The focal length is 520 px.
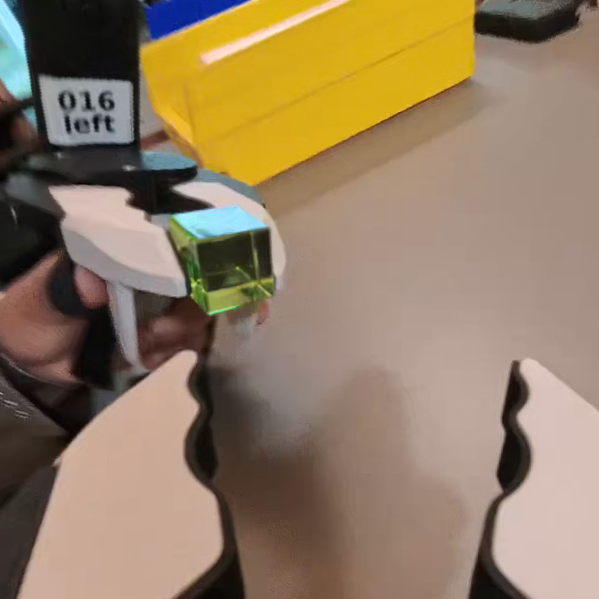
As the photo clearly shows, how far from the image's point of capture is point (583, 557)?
65 millimetres

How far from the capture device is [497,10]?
24.12 inches

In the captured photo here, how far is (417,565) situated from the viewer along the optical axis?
6.78 inches

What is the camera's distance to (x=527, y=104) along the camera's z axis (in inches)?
17.91

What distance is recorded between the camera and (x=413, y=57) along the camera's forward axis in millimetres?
502

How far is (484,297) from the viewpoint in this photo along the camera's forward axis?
27.6 centimetres

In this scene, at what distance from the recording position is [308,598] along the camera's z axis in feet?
0.582

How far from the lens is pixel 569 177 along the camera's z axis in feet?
1.127
